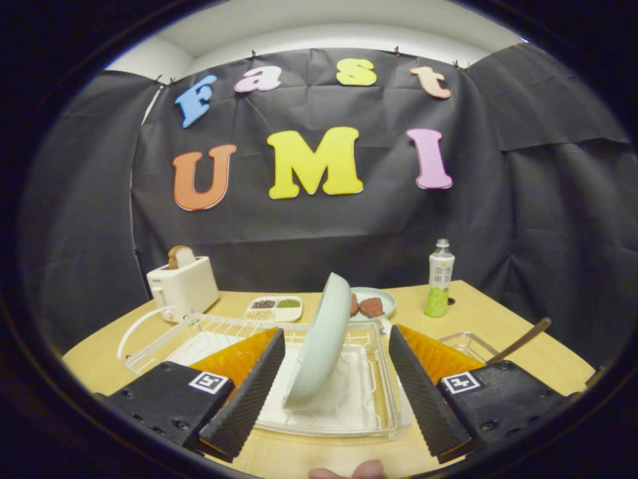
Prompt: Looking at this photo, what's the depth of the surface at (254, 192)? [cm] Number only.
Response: 76.7

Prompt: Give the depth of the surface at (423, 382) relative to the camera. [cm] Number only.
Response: 6.6

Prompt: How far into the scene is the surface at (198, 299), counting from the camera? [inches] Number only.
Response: 20.5

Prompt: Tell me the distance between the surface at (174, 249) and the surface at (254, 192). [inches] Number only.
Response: 15.0

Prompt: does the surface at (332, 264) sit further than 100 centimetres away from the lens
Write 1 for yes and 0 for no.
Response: 0

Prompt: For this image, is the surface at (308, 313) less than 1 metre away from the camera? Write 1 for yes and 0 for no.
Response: 1

